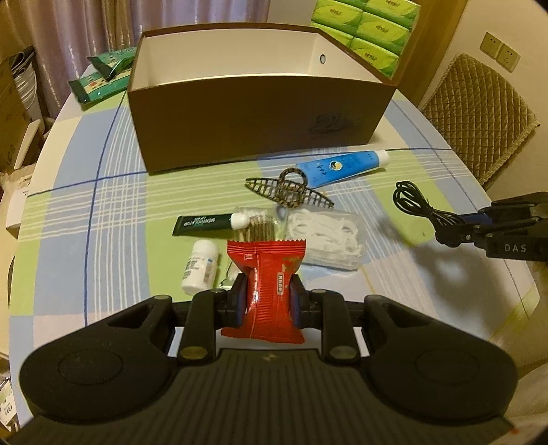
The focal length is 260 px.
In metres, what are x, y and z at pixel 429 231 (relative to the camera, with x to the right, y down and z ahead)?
(0.226, 0.019, 0.310)

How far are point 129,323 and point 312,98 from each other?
288 mm

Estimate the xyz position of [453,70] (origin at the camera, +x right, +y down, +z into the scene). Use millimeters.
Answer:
(715, -574, 672)

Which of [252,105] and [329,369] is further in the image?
[252,105]

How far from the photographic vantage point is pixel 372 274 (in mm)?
262

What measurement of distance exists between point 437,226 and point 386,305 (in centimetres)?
18.4

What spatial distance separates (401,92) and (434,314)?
988mm

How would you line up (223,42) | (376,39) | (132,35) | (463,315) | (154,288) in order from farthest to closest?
(132,35), (376,39), (223,42), (463,315), (154,288)

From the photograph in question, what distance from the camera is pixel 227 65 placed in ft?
1.416

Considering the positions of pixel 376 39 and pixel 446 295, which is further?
pixel 376 39

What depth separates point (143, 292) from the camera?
215 mm

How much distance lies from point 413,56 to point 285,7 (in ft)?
2.121

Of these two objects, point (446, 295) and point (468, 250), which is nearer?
point (446, 295)

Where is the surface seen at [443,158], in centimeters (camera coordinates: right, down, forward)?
(35.6, -12.3, 42.6)

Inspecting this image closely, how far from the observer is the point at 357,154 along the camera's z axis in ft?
1.130

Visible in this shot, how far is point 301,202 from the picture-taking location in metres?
0.265

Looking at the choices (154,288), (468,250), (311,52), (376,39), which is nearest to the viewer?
(154,288)

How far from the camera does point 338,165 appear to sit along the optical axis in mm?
339

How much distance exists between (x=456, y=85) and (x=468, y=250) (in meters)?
0.799

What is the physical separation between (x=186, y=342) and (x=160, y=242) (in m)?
0.205

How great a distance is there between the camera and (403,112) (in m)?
0.497

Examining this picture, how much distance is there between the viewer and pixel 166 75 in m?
0.403

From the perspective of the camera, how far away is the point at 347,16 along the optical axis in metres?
0.494
